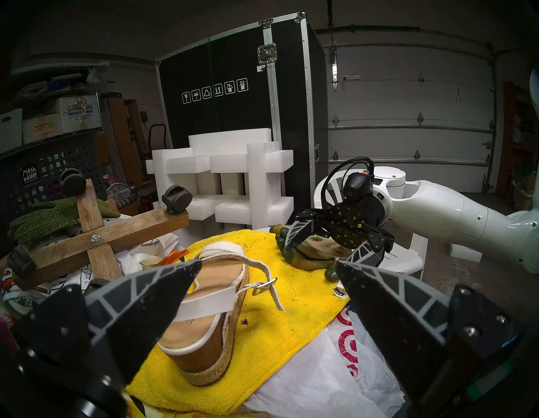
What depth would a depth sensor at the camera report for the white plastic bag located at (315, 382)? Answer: 180 mm
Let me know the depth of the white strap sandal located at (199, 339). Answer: 161 mm
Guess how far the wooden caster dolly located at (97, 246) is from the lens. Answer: 292 mm
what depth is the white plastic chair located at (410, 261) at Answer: 970 mm
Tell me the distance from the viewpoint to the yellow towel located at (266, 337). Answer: 219 mm
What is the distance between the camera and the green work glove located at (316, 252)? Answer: 379 mm
